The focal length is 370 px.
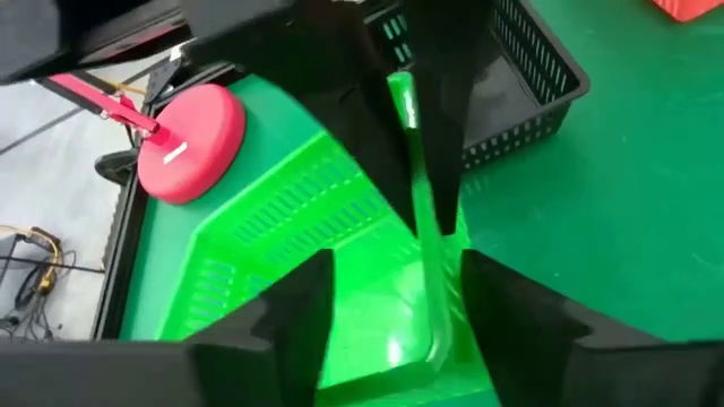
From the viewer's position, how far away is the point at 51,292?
2096 millimetres

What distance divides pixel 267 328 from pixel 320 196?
0.431 feet

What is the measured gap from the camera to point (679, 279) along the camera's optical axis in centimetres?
19.2

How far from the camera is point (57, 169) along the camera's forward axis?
8.683 ft

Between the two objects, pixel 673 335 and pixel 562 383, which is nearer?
pixel 562 383

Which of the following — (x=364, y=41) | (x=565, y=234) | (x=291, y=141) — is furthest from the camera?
(x=291, y=141)

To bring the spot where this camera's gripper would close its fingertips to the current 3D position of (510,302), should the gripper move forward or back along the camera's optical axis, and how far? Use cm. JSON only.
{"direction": "back", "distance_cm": 3.4}

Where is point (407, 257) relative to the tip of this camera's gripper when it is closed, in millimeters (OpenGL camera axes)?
(12, -7, -81)

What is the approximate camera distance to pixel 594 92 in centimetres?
25.0

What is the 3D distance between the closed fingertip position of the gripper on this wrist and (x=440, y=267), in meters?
0.02

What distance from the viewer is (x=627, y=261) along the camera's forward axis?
0.20 m

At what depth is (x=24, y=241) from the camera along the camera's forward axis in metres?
2.30

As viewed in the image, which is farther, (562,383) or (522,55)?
(522,55)

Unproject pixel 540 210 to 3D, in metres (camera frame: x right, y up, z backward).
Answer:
(0.114, -0.003, -0.237)

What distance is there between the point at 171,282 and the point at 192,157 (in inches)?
5.19

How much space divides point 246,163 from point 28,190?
331.6 centimetres

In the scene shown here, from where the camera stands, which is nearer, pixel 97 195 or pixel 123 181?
pixel 123 181

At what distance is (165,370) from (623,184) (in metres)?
0.26

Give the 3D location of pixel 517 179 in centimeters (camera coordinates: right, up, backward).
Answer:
(10.5, 1.9, -25.1)

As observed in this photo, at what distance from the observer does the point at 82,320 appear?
186.6cm

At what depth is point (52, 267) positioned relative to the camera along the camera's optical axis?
2.14 meters

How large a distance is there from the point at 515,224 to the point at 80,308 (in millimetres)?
2367

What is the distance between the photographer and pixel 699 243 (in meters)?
0.19

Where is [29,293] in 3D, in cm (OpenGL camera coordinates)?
(-195.5, -50.6, -211.5)

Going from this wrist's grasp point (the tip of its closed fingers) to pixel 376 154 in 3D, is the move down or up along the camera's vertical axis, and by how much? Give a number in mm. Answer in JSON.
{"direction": "up", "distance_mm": 33}

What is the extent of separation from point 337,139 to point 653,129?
9.15 inches

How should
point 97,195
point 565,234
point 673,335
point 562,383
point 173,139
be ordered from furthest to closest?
point 97,195, point 173,139, point 565,234, point 673,335, point 562,383
